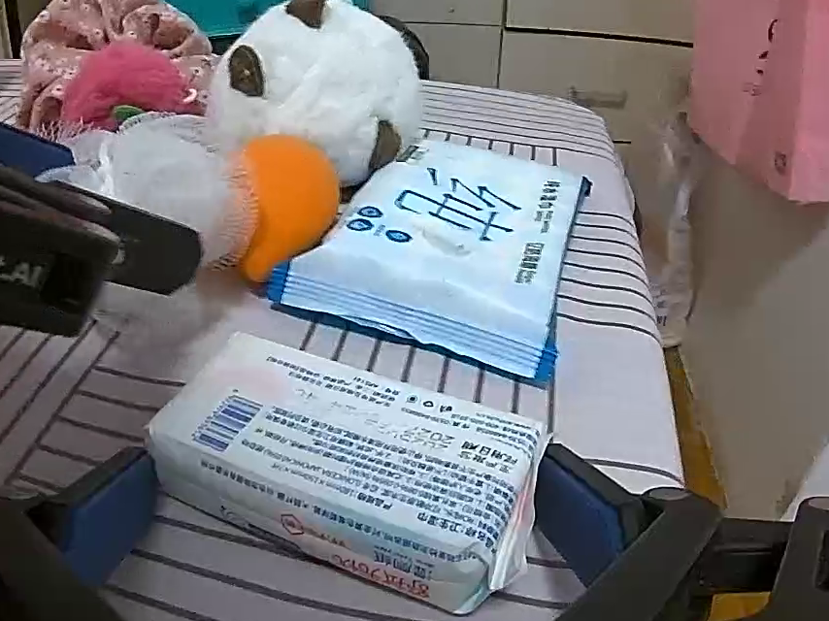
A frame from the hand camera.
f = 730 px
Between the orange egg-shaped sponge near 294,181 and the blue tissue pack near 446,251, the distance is 5.1 centimetres.
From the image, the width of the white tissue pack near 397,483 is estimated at 3.9 centimetres.
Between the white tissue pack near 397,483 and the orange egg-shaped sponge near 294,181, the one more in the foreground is the white tissue pack.
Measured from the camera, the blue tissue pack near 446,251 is 21.4 centimetres away.
